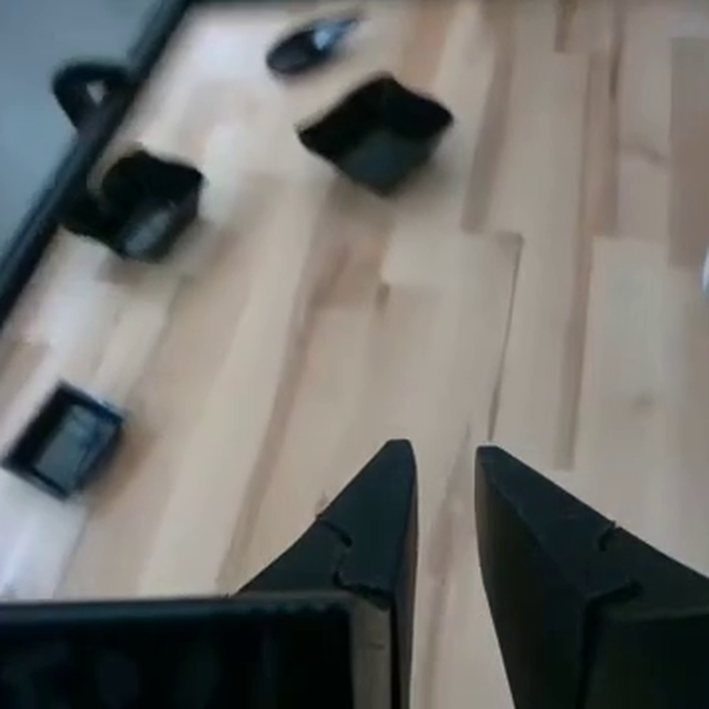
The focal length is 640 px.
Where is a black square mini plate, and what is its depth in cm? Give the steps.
Pixel: (64, 446)
Edges: (36, 483), (98, 400)
Span in the image = sqrt((98 - 36)^2 + (483 - 400)^2) = 104 px
Actual span ≈ 6.1 cm
Depth = focal length * actual span / span in the image = 640 * 6.1 / 104 = 37.5 cm
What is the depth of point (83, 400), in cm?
39.7
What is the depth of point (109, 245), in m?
0.441
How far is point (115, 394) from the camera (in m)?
0.412
